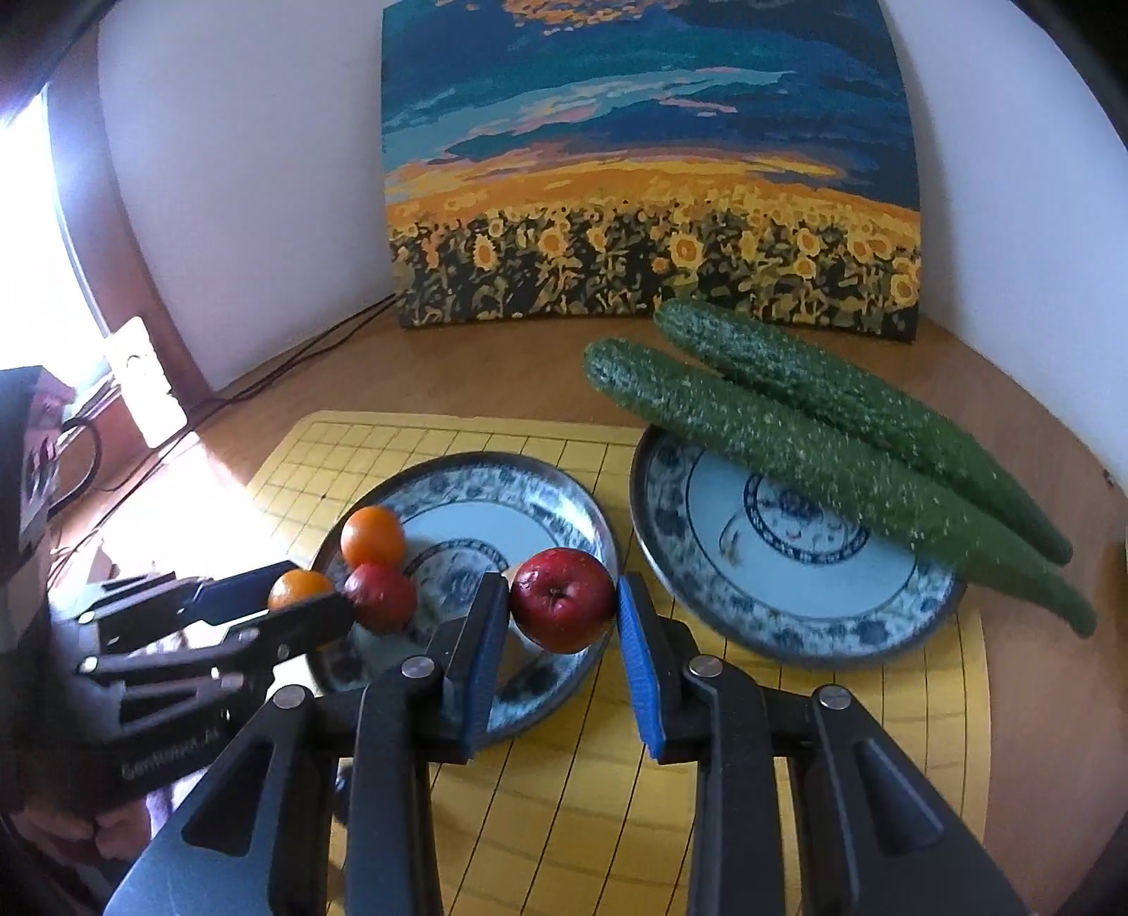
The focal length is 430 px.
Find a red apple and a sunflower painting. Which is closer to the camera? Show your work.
Red apple: at (562, 596), depth ≈ 11.3 cm
Sunflower painting: at (581, 157), depth ≈ 28.4 cm
Comparison: 11.3 < 28.4
Answer: red apple
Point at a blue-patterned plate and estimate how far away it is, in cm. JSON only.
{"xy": [797, 583], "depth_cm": 15.8}
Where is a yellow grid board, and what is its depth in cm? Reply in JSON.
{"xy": [562, 819], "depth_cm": 11.5}
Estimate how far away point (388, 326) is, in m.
0.415
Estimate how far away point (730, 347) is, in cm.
20.7
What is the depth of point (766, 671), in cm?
14.1
